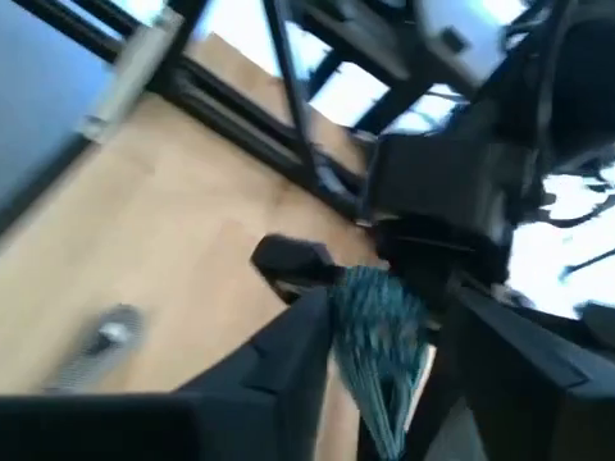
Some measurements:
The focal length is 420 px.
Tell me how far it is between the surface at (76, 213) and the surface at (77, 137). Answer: Straight line: 8.5 cm.
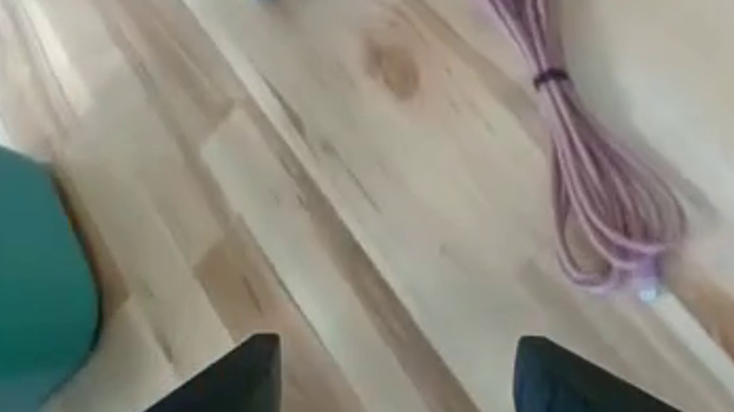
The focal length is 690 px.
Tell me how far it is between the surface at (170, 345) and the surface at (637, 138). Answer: Straight line: 25.7 cm.
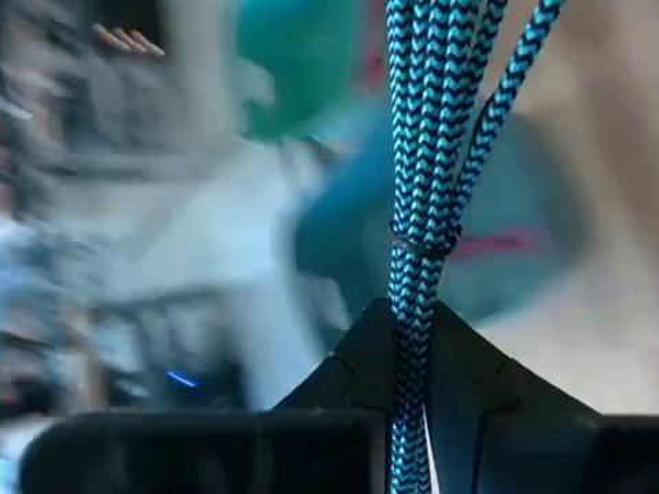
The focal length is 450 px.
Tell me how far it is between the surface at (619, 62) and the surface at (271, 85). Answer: Straight line: 38.1 cm.
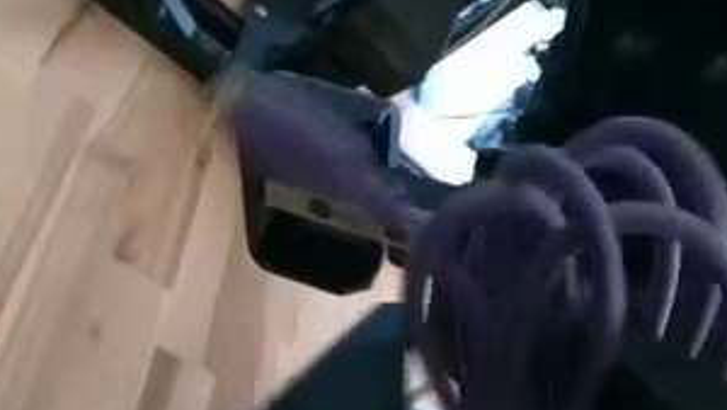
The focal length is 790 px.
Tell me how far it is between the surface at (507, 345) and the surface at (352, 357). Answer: Straight line: 2.1 cm.
